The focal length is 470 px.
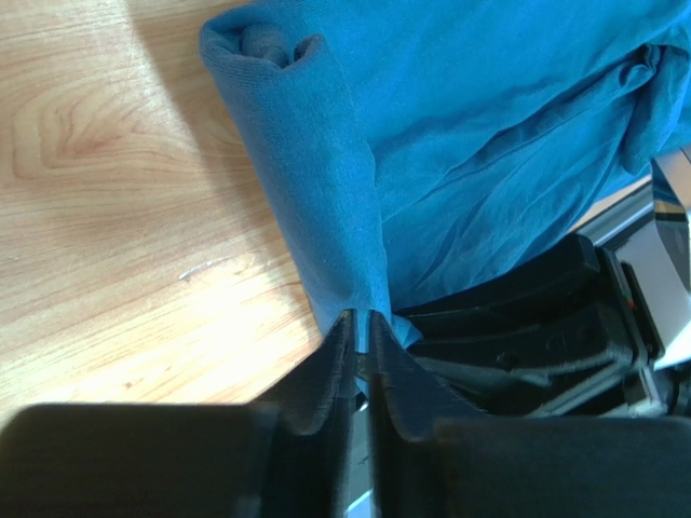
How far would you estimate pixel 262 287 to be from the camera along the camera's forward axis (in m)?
0.19

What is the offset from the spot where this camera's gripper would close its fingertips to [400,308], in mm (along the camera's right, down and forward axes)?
(23, 5, 87)

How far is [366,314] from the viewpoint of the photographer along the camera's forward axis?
0.470 ft

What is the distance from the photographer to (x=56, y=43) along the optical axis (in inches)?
4.37

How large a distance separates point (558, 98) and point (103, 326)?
235 mm

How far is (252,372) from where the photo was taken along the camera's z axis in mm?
217

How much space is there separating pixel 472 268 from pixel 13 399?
0.689 feet

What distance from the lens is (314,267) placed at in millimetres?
152

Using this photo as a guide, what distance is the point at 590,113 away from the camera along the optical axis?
0.26 m

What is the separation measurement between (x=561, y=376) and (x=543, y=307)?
35 millimetres

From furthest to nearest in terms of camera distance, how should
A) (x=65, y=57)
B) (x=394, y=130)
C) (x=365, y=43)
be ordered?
(x=394, y=130) → (x=365, y=43) → (x=65, y=57)

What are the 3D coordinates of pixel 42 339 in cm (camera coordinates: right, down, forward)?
(-9.3, 2.5, 14.7)

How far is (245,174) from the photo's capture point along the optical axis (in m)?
0.16

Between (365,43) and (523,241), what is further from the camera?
(523,241)

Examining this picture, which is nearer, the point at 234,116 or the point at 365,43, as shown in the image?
the point at 234,116

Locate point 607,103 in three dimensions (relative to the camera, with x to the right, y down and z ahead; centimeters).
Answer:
(15.0, -8.9, 25.9)

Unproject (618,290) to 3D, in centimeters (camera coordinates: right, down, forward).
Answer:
(10.8, 1.3, 18.0)

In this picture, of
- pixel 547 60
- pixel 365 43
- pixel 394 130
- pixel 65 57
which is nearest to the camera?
pixel 65 57

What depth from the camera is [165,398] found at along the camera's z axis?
0.19m

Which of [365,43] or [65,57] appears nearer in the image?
[65,57]

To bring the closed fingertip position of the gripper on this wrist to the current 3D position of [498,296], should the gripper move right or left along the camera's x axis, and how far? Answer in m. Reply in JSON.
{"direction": "right", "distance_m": 0.064}

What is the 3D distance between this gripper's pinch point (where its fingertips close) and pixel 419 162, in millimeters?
80

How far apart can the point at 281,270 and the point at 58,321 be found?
0.262 ft

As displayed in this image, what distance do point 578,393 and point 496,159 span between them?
4.52 inches

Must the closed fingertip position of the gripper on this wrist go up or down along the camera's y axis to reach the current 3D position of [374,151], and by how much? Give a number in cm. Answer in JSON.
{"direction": "up", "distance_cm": 6.2}

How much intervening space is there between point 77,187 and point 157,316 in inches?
2.19

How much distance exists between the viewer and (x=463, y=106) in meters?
0.20
